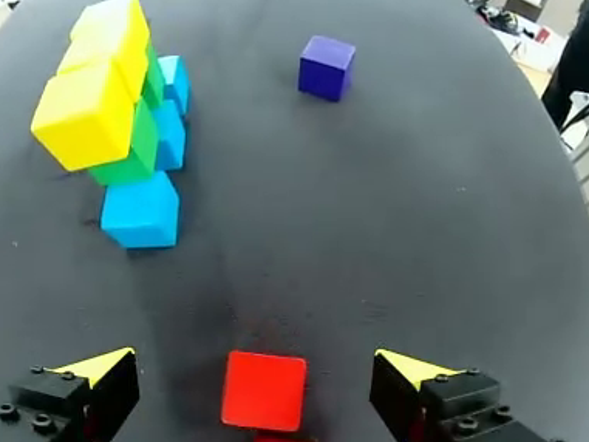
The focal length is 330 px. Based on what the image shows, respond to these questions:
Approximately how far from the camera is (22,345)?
131 millimetres

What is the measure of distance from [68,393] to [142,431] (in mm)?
96

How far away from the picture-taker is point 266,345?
0.486ft

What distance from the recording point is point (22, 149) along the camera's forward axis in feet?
0.607

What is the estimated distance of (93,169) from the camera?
0.413ft

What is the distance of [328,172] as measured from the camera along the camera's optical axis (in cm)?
18.9

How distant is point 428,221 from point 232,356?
132 mm

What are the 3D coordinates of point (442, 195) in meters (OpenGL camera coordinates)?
(0.094, 0.017, -0.190)

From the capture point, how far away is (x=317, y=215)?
0.582 ft

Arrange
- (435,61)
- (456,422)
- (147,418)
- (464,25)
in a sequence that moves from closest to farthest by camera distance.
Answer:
1. (456,422)
2. (147,418)
3. (435,61)
4. (464,25)

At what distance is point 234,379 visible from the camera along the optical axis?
0.114 m

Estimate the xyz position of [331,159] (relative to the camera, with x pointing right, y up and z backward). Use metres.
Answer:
(0.023, 0.037, -0.193)

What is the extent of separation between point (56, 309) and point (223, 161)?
0.436ft

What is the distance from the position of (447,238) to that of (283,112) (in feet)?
0.426

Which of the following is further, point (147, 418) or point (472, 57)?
point (472, 57)

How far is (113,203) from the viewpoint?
139 mm

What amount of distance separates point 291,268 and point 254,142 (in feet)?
0.265

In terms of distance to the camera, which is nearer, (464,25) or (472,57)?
(472,57)

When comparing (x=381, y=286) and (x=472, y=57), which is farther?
(x=472, y=57)

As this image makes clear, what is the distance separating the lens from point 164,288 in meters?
0.155

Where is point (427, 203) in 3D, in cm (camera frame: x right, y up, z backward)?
(8.1, 1.1, -18.7)

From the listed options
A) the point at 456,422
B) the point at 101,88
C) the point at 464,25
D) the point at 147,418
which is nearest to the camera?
the point at 456,422

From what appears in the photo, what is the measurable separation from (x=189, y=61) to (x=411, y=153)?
0.179 m
